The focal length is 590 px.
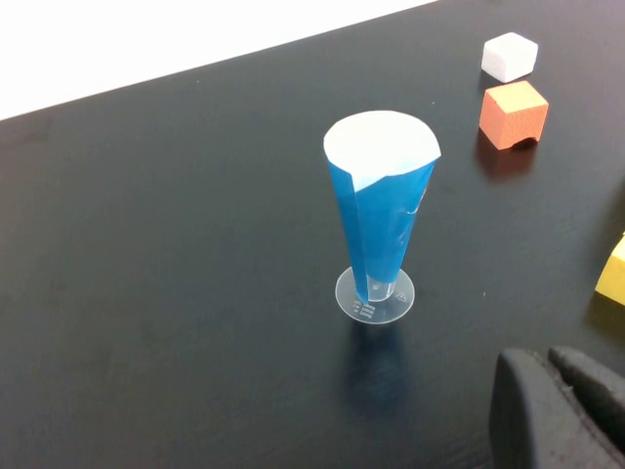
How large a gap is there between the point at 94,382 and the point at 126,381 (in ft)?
0.064

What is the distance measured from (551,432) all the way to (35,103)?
1.969ft

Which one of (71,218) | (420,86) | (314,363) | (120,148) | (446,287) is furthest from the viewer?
(420,86)

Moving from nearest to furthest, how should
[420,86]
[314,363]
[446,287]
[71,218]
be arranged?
[314,363]
[446,287]
[71,218]
[420,86]

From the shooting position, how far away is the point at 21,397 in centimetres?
35.7

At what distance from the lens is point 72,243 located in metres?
0.446

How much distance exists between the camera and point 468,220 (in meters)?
0.447

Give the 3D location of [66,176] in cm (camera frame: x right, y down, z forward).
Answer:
(-20.7, -5.4, 50.2)

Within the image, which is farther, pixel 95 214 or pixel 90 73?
pixel 90 73

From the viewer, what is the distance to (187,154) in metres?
0.516

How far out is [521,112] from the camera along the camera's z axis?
48.2cm

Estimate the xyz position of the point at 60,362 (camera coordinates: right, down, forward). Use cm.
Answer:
(-15.8, 7.6, 37.2)

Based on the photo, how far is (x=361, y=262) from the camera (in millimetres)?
355

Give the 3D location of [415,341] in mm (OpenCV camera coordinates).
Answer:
(64, 63, 373)

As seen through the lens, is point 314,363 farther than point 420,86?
No

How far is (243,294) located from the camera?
40.5 cm

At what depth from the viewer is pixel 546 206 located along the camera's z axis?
0.453 metres

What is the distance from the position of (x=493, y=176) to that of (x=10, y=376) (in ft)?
1.229

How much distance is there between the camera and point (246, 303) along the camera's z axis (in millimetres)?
399

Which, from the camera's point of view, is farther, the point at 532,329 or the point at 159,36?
the point at 159,36

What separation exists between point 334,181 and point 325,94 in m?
0.288

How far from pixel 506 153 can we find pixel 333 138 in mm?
240

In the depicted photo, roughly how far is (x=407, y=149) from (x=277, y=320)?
142mm
